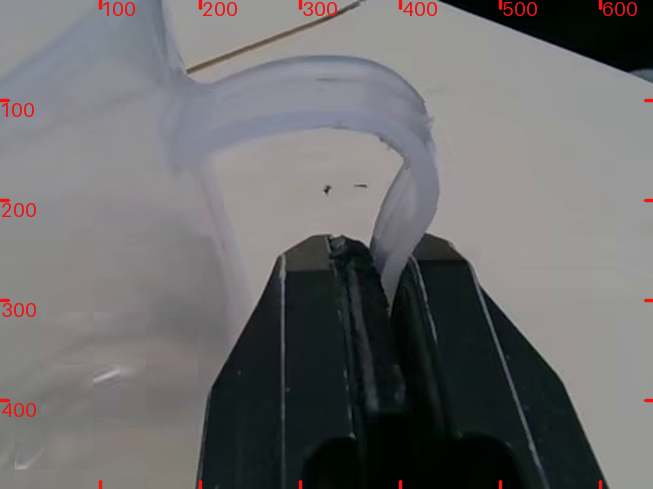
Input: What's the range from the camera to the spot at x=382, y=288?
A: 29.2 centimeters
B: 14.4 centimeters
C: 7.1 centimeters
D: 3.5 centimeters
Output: C
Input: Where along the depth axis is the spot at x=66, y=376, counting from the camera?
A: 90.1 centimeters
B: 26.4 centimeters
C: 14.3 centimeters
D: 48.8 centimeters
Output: C
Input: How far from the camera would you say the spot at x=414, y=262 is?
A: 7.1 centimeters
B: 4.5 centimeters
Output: A
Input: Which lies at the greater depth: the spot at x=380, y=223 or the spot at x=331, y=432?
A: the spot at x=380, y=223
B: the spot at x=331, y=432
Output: A
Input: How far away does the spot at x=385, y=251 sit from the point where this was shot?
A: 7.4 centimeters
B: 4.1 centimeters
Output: A
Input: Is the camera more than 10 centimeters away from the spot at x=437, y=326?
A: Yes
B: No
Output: B
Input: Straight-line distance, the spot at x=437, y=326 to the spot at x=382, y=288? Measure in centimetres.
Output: 1.0 centimeters
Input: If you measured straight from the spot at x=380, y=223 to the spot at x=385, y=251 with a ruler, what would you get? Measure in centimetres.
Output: 0.4 centimeters
